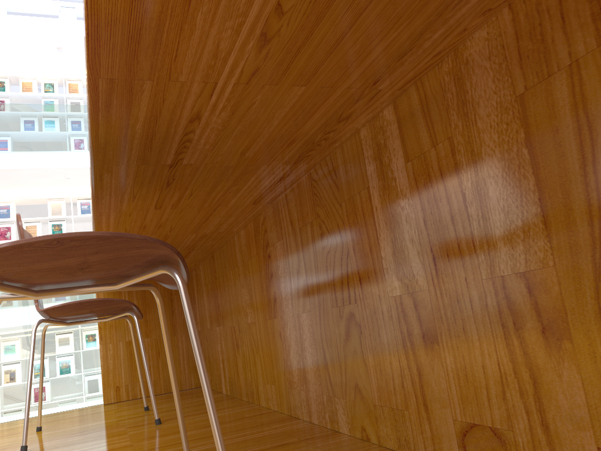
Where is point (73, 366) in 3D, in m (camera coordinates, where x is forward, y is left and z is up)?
(2.37, 1.04, -0.64)

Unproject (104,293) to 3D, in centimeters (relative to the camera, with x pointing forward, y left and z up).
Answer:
(244, 92, -32)

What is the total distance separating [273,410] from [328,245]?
0.66m

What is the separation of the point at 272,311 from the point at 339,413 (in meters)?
0.43

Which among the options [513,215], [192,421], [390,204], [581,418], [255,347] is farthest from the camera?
[255,347]

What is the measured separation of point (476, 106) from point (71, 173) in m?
7.60

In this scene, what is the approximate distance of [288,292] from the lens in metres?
1.33

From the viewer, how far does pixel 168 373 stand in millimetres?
2464

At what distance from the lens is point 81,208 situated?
26.9 ft

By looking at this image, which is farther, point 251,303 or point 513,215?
point 251,303

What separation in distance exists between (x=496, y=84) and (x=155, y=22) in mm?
395

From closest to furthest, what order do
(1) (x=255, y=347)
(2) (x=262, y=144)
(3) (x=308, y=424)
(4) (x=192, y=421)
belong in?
(2) (x=262, y=144) < (3) (x=308, y=424) < (4) (x=192, y=421) < (1) (x=255, y=347)

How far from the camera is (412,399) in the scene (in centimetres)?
83

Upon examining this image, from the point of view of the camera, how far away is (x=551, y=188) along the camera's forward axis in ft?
1.82

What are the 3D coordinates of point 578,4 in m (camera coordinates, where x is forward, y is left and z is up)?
(0.51, -0.27, 0.22)

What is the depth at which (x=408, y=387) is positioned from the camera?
2.76ft

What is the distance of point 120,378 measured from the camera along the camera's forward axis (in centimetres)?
238

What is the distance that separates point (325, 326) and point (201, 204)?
0.44m

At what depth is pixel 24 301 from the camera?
2351 millimetres

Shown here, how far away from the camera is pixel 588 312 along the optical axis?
53 centimetres

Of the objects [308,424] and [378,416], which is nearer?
[378,416]

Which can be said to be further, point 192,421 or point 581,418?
point 192,421

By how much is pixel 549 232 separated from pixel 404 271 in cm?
29
